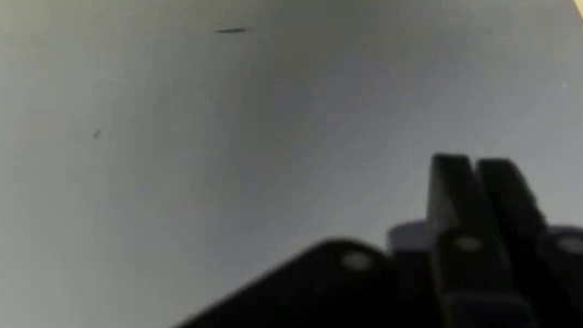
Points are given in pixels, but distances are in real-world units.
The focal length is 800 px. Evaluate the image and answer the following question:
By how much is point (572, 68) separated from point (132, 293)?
0.272m

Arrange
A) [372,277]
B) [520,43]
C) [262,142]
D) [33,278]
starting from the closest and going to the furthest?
[372,277]
[33,278]
[262,142]
[520,43]

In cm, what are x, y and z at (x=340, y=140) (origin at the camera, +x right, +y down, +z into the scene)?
(2.5, -1.2, 39.8)

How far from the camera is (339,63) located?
1.458ft

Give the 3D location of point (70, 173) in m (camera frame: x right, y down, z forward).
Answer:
(-0.103, 0.004, 0.378)

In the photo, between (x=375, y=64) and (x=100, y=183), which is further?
(x=375, y=64)

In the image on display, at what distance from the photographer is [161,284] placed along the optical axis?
332 mm

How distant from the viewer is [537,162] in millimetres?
386

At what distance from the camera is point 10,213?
359mm

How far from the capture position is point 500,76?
17.22 inches

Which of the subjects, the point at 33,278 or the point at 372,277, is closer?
the point at 372,277

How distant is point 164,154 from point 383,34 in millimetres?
156

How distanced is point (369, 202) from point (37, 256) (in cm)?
14.7

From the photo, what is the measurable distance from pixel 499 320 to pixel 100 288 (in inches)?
10.07

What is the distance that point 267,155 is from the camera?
389mm

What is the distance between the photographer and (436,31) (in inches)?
18.45

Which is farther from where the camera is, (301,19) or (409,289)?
(301,19)

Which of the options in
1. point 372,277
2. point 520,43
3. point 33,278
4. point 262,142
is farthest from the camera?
point 520,43

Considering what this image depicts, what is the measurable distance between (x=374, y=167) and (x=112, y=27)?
185mm

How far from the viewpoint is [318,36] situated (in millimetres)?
464

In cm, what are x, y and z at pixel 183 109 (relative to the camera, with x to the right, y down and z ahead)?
(-5.6, -2.8, 41.5)

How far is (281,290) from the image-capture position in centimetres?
11.4
